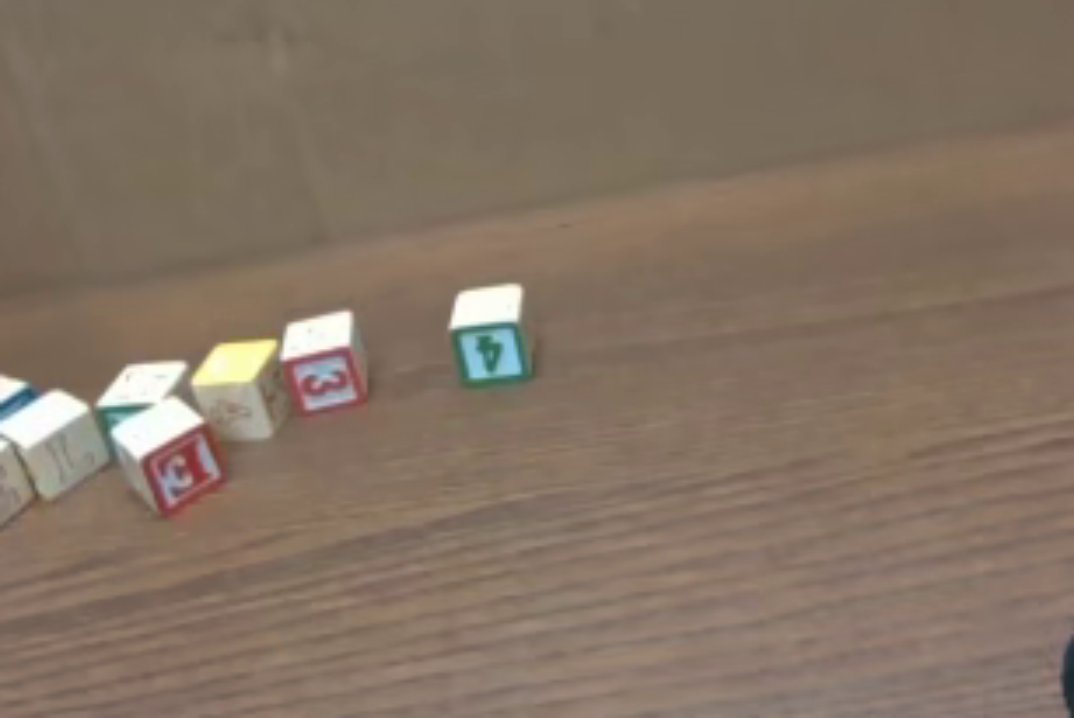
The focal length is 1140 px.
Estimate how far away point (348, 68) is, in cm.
61.0
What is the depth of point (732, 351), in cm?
46.9
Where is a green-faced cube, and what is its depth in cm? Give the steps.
Location: (491, 348)
Opposite edges: (491, 288), (491, 383)
Size in pixels = 383 − 288 = 95 px
Real size ≈ 4.0 cm
Depth = focal length × real size / size in pixels = 1140 × 4.0 / 95 = 48.0 cm
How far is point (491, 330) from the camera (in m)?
0.474
